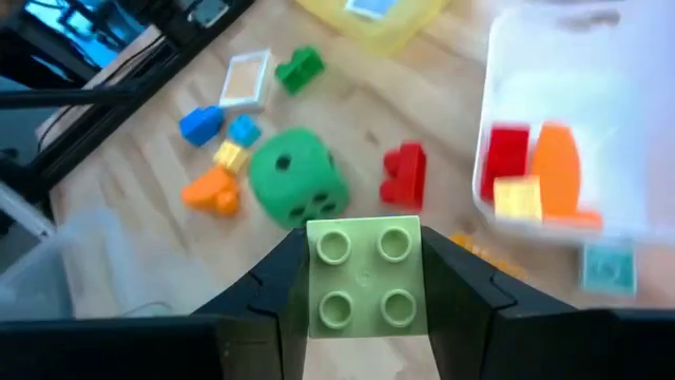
With 12 o'clock as straight ahead, which is closer to the direction of the small yellow block near 517,190 for a viewer in front of the camera looking back at it: 9 o'clock or 3 o'clock?
[A] 3 o'clock [B] 9 o'clock
[B]

Towing the green brick near 296,72 and the small yellow block near 517,190 away from the lens together, is the small yellow block near 517,190 the trailing one?
[A] yes [B] no
[A]

Considering only the pale green block near 362,278 and the green brick near 296,72, is the pale green block near 362,278 in the background or the foreground?
[A] the background [B] the foreground
[B]

If this image were shown on a transparent display and viewed from its back, is the pale green block near 362,278 to the right or left of the small yellow block near 517,190?
[A] left [B] right
[B]

Would the small yellow block near 517,190 need a longer hook than the pale green block near 362,278 to pull it in to the camera?
[A] yes [B] no
[A]

